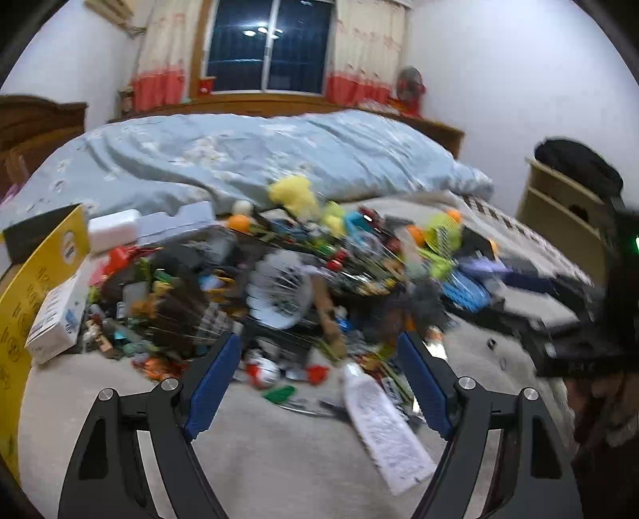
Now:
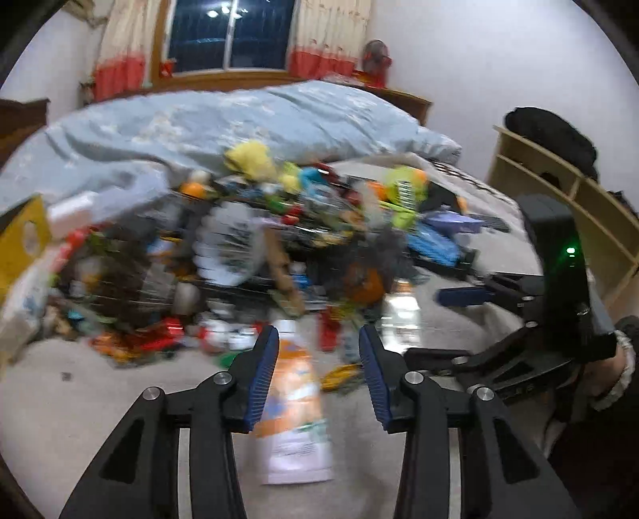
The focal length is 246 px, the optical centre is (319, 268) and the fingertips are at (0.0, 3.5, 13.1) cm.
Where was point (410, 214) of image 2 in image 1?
[447, 265]
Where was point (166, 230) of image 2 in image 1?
[217, 267]
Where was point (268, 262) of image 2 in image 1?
[315, 307]
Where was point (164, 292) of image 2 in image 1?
[217, 329]
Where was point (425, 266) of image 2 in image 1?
[456, 314]
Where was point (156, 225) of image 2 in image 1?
[205, 258]
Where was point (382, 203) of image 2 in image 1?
[421, 250]
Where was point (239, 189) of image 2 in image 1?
[287, 229]
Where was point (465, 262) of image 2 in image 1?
[493, 309]
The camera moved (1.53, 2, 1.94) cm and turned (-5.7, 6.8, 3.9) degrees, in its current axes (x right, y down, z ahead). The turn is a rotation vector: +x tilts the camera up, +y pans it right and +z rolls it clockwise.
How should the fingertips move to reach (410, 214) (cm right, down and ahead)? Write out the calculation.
In image 1: (447, 265)
Lens distortion: too large to triangulate
Depth by eye ~ 25.6 cm
Right of the camera ~ 10.1 cm
Down from the camera ~ -6.0 cm
From the fingertips = (right, down, depth) - fingertips = (10.1, -6.0, 25.6) - (0.0, 3.5, 13.1) = (10.1, -9.5, 12.5) cm
Would the fingertips close on that exact spot? no
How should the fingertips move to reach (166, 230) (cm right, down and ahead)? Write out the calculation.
In image 1: (217, 267)
Lens distortion: too large to triangulate
Depth by eye ~ 21.6 cm
Right of the camera ~ -15.7 cm
Down from the camera ~ -3.9 cm
From the fingertips = (right, down, depth) - fingertips = (-15.7, -3.9, 21.6) - (0.0, 3.5, 13.1) = (-15.7, -7.4, 8.5) cm
Would the fingertips close on that exact spot? no
